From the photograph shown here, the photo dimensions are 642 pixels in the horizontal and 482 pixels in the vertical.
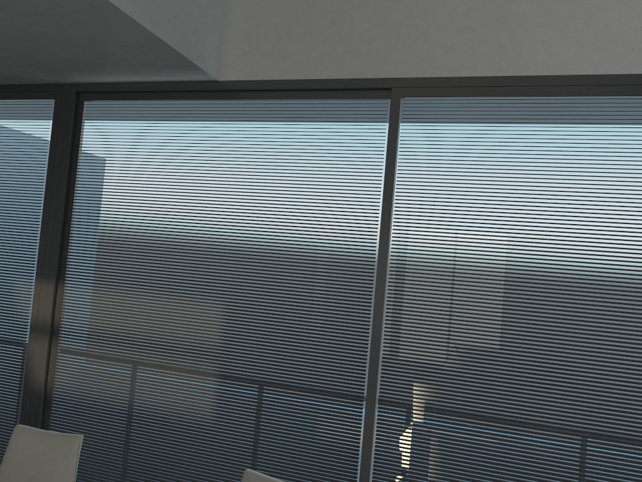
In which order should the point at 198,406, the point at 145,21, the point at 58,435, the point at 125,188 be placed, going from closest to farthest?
the point at 58,435
the point at 145,21
the point at 198,406
the point at 125,188

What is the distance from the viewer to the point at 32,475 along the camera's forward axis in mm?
2215

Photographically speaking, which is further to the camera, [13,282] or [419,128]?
[13,282]

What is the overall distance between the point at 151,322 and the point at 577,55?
8.35ft

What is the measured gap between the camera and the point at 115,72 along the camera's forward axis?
122 inches

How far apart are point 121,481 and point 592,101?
309 cm

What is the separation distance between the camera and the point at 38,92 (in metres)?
3.43

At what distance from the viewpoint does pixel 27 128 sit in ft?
11.3

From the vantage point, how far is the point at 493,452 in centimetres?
253

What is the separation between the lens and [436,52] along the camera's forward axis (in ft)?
8.95

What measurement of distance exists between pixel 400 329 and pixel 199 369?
3.69 ft

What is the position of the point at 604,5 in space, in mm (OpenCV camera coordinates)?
(1285, -1064, 2519)

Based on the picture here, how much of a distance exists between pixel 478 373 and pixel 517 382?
175 mm

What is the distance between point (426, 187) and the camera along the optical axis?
2.70 meters

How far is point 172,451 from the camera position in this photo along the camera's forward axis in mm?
2997

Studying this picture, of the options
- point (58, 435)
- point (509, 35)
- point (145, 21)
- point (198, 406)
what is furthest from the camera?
point (198, 406)

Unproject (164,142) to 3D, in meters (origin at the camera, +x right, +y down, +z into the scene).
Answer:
(-0.88, -0.55, 3.14)

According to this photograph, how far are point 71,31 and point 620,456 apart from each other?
307 cm

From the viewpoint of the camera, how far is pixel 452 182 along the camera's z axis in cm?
267

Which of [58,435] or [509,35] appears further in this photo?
[509,35]

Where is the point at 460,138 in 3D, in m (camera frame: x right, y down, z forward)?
(0.67, -0.49, 2.67)

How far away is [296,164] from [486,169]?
0.96 metres

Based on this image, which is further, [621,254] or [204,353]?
[204,353]
